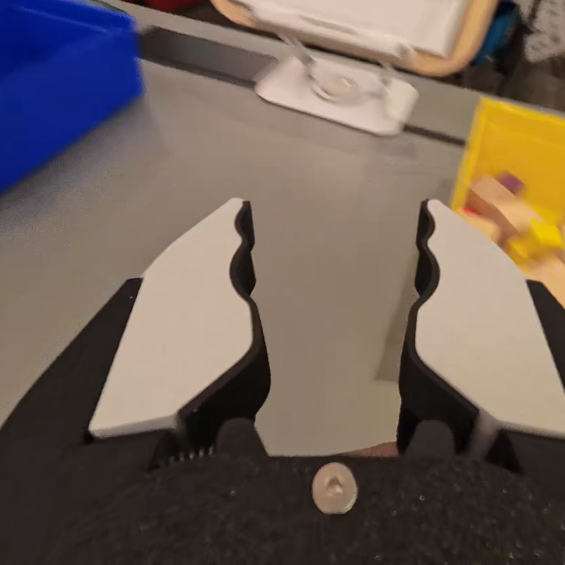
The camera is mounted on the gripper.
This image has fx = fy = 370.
### What's the camera depth reading for the grey table near (279, 161), in centimetres? Leave out the unit.
46.4

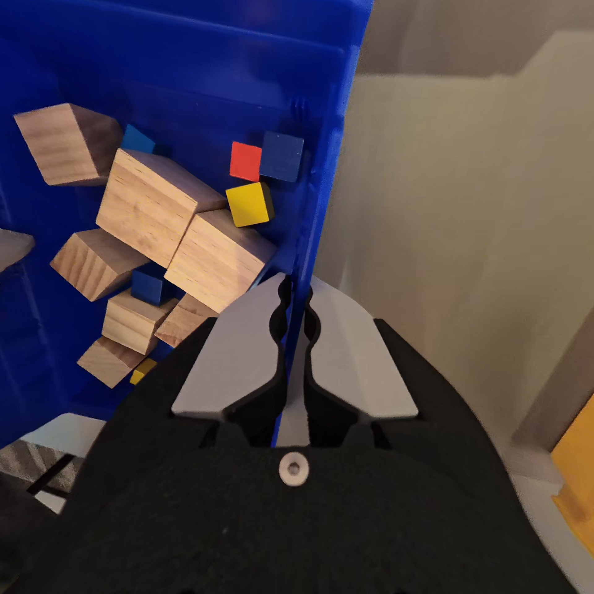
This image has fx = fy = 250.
### What's the camera depth reading for the yellow cube near (249, 204), in centimetres? Leave out the unit.
16.2

